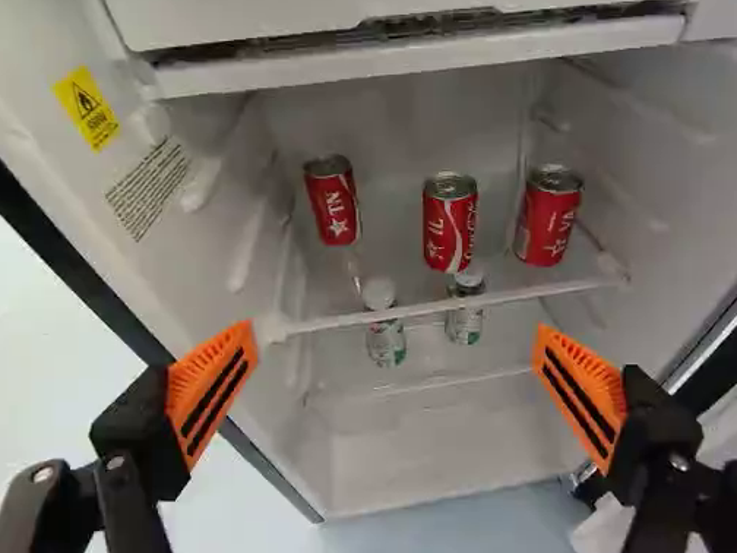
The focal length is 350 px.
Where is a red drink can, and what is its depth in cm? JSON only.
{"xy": [329, 176], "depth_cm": 38.9}
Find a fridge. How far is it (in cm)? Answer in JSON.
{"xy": [144, 54], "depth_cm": 19.3}
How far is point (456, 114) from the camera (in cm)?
51.8
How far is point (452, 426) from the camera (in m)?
0.640
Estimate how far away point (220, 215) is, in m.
0.294
